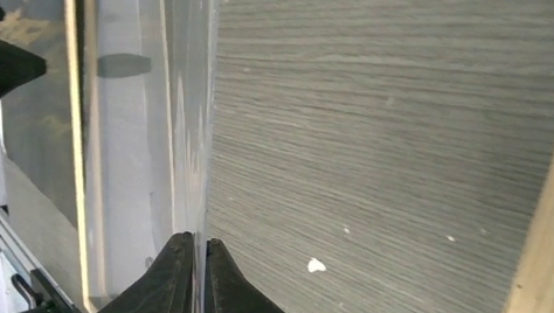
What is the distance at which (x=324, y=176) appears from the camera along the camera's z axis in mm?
214

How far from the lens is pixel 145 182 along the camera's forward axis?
33.6 centimetres

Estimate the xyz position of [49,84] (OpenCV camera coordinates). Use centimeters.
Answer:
(-21.2, -6.8, 45.2)

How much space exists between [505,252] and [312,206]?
8.0cm

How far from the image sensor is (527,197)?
0.514 ft

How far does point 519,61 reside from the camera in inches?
6.03

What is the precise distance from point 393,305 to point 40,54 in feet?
1.326

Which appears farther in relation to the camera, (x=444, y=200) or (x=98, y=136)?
(x=98, y=136)

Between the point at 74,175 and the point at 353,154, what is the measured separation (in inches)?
12.61

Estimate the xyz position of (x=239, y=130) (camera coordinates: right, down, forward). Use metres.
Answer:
(-0.020, -0.013, 0.252)

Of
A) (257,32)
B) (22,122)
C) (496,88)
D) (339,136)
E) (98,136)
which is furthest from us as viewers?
(22,122)

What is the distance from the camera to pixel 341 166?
0.206 m

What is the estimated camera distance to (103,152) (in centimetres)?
38.2

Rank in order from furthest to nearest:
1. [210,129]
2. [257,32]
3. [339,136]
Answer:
1. [210,129]
2. [257,32]
3. [339,136]

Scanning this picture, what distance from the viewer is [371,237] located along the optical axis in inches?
7.91

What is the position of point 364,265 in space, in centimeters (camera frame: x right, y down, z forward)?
(3.4, 4.4, 20.5)

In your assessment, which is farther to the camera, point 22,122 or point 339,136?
point 22,122

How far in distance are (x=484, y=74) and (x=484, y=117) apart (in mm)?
13

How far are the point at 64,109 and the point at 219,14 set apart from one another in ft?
0.793

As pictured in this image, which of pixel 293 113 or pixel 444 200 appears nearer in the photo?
pixel 444 200

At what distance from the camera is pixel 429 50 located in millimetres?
172

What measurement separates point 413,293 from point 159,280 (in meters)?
0.118

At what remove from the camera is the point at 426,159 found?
17.9 centimetres
